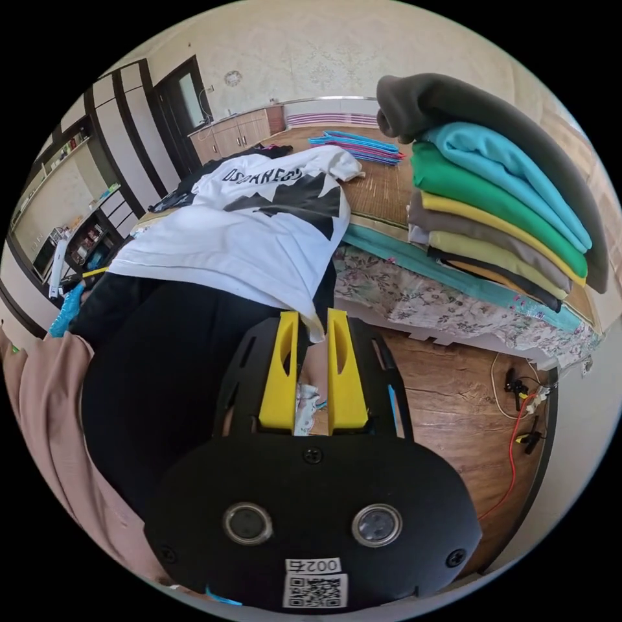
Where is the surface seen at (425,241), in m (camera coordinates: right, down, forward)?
(0.212, -0.138, 0.289)

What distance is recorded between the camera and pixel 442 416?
1.972 ft

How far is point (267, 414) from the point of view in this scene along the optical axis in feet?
0.198

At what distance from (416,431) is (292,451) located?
2.751 ft

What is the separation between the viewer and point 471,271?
258mm

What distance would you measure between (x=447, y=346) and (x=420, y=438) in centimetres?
44.8

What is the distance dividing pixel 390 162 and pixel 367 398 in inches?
31.84

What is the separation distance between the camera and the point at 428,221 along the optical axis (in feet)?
0.690

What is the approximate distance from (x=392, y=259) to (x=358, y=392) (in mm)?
346

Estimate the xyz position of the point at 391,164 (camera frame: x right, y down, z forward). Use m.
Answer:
(0.306, -0.588, 0.531)

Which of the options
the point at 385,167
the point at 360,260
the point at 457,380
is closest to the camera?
the point at 360,260

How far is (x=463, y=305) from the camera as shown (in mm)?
373

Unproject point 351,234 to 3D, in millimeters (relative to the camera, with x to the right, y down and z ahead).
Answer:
(77, -162, 343)

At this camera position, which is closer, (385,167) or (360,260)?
(360,260)

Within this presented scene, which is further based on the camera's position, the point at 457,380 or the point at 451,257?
the point at 457,380

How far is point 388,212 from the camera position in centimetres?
34.8

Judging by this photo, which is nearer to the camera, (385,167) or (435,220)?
(435,220)

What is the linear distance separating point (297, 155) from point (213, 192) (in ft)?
0.925

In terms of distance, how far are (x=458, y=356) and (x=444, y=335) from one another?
18.9 centimetres

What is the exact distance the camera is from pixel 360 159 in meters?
0.567

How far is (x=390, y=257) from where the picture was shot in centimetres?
34.6

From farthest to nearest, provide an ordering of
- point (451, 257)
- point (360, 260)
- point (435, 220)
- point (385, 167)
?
point (385, 167), point (360, 260), point (451, 257), point (435, 220)

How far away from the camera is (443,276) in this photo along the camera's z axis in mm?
325
